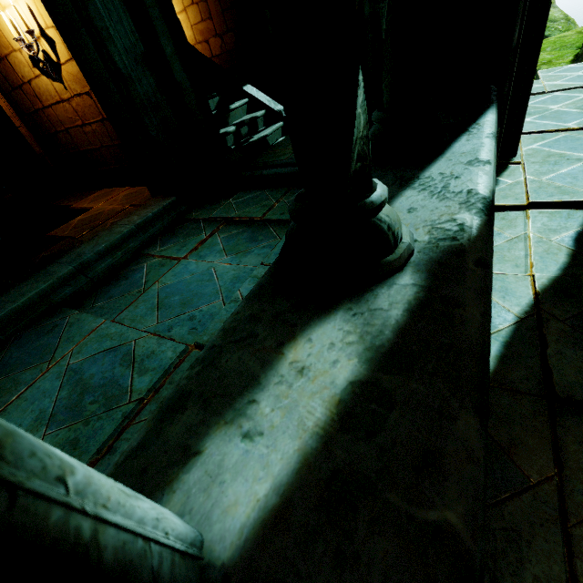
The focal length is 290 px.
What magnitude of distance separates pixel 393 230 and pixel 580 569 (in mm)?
1113

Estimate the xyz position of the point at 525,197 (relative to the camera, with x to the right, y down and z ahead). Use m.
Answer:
(1.83, -0.74, 2.28)

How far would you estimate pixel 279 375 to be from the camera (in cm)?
69

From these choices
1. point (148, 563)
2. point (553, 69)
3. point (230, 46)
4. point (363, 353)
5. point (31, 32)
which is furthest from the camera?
point (230, 46)

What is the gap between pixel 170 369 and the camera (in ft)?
6.12

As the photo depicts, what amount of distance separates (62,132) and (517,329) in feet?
24.2

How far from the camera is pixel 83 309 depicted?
2789 mm

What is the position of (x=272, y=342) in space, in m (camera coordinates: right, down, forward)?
(-0.05, 0.14, 0.77)

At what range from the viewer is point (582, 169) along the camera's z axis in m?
2.33

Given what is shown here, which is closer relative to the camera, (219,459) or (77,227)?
(219,459)

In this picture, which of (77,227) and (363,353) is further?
(77,227)

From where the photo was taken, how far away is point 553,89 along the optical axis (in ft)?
13.0

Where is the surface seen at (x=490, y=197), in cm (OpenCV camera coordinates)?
(72, -34, 106)

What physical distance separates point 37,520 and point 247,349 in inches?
21.0

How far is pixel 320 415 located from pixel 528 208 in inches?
99.6

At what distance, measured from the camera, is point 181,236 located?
136 inches

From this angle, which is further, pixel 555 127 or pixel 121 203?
pixel 121 203

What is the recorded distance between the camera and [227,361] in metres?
0.76

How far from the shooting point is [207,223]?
3.56m

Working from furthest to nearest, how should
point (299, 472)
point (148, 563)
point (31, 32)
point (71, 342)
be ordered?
1. point (31, 32)
2. point (71, 342)
3. point (299, 472)
4. point (148, 563)

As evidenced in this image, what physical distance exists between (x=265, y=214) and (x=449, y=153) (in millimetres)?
2209

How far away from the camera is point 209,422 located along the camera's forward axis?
64 centimetres

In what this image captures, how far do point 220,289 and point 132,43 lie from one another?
118 inches
